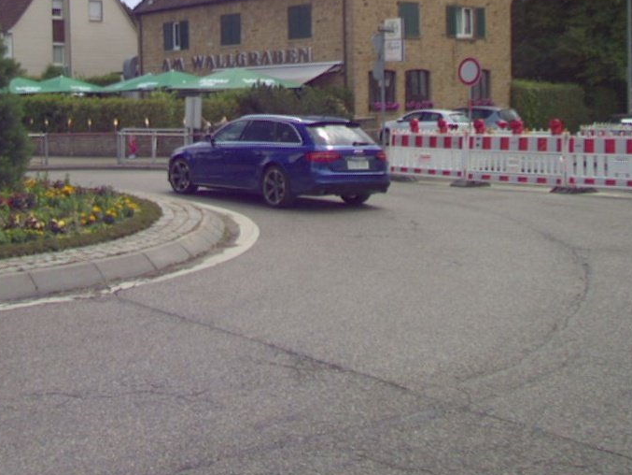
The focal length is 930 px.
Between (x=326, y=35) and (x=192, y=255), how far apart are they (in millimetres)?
29968

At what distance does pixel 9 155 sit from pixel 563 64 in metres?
43.3

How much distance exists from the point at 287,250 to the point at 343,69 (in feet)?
94.0

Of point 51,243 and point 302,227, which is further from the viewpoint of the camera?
point 302,227

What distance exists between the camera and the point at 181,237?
10551 mm

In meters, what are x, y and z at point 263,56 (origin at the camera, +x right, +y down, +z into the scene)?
(-2.29, -7.73, 41.14)

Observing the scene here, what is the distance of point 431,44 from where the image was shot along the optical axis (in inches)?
1640

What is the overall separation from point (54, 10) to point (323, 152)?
44185mm

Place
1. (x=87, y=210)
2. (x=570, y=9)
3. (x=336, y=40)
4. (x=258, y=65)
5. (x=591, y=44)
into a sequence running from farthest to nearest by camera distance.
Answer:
(x=570, y=9) → (x=591, y=44) → (x=258, y=65) → (x=336, y=40) → (x=87, y=210)

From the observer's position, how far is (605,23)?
50.6 metres

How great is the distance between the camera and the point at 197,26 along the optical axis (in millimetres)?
44329

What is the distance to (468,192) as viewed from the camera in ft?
63.6

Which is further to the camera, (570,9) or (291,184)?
(570,9)

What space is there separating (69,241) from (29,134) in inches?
139

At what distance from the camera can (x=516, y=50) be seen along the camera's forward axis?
5473 cm

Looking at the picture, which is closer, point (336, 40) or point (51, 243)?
point (51, 243)

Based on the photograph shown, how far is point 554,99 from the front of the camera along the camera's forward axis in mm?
48292

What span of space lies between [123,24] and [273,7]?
19.7m

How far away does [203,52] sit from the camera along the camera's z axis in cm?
4433

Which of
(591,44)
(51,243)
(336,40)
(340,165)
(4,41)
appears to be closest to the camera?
(51,243)

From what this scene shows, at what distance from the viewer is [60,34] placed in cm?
5385

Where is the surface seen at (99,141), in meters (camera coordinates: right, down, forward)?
(-6.71, -2.83, 28.39)

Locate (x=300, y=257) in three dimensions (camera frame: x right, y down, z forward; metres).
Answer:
(-0.19, 0.21, 10.20)
